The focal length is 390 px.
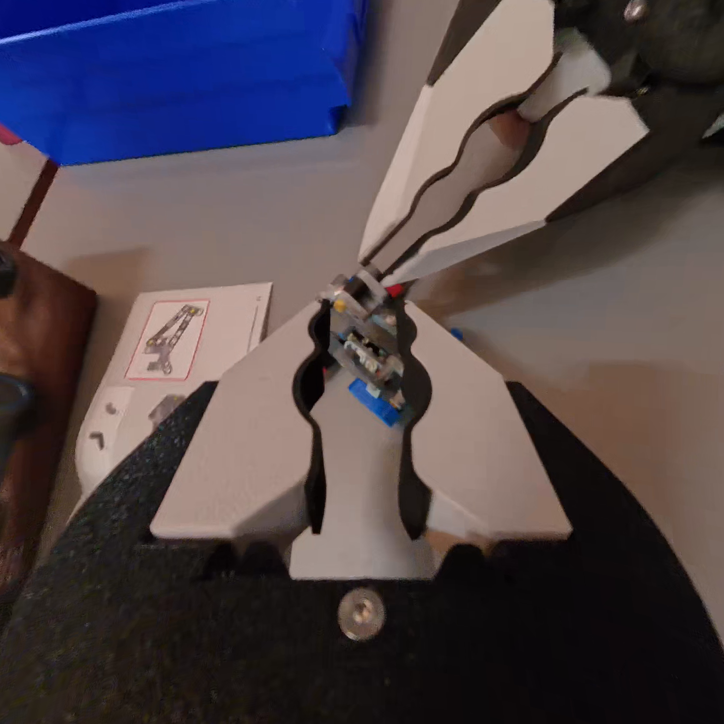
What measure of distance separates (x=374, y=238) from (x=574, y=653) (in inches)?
5.17

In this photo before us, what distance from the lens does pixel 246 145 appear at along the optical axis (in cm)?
30.4

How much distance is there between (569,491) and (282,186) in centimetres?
27.7

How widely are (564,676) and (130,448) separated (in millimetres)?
238

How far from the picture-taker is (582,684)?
0.046 m

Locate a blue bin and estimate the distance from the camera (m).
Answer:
(142,48), 0.228 m

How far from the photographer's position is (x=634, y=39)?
0.381 feet

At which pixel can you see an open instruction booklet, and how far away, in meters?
(182, 334), 0.255 meters

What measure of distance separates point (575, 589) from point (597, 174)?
0.431ft

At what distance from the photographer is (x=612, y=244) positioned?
21.1 centimetres

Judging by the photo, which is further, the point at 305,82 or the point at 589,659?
the point at 305,82

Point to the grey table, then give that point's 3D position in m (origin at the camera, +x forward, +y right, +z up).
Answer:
[603,384], at (0.190, 0.118, -0.010)

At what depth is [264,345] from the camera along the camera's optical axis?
0.109 m

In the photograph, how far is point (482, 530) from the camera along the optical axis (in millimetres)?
65

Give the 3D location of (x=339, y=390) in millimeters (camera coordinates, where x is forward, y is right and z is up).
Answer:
(221, -12, -15)

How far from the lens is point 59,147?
1.059 ft

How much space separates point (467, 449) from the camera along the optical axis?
79 millimetres

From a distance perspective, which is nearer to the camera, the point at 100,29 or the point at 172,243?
the point at 100,29

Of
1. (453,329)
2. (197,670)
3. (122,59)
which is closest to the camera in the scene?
(197,670)

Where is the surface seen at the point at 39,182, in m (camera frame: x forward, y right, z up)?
(0.353, -0.295, 0.166)
